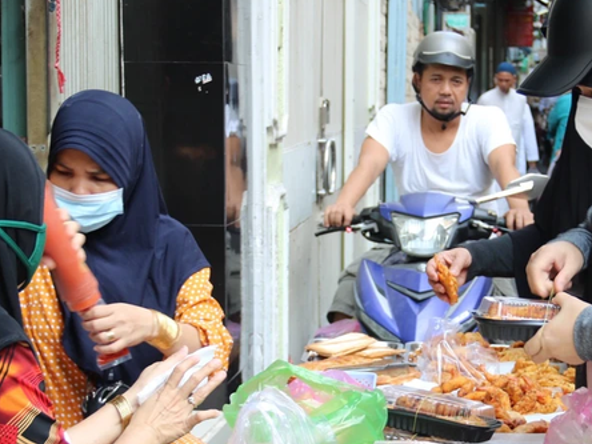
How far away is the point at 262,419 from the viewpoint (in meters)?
2.28

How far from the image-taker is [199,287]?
3.35 m

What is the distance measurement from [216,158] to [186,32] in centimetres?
51

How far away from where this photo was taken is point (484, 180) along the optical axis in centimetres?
586

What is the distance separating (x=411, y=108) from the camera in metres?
5.89

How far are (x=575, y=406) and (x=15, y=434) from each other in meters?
1.18

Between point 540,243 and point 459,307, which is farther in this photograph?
point 459,307

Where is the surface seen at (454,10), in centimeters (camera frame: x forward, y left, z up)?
(2030, -287, 384)

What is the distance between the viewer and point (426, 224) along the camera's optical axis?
4.87 meters

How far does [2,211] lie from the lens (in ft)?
7.40

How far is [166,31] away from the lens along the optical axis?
4.61m

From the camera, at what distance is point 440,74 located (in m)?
5.62

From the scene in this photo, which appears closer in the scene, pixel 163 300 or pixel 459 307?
pixel 163 300

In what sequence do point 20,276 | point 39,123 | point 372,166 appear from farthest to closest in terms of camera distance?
point 372,166, point 39,123, point 20,276

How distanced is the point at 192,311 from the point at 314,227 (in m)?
4.50

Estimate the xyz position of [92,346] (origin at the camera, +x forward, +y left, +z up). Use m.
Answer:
(3.04, 0.54, -0.33)

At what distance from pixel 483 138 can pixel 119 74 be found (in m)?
2.01

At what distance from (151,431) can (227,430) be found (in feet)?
7.42

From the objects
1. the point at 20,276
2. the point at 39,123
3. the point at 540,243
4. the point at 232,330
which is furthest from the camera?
the point at 232,330

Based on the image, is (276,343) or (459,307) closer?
(459,307)

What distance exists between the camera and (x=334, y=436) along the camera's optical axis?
2.47 metres

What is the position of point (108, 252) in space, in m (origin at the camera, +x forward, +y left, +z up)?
(3.20, 0.52, -0.09)

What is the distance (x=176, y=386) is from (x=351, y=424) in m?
0.41
